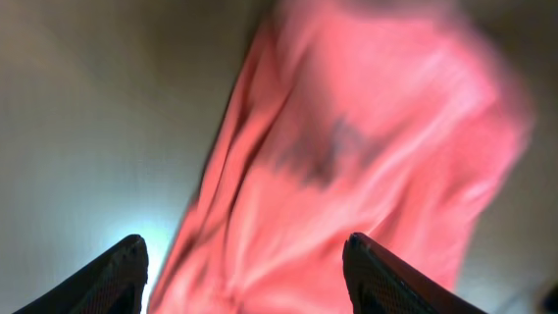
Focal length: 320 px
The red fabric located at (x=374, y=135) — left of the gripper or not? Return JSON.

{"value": false}

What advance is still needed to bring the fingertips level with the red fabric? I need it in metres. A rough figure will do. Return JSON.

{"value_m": 0.15}

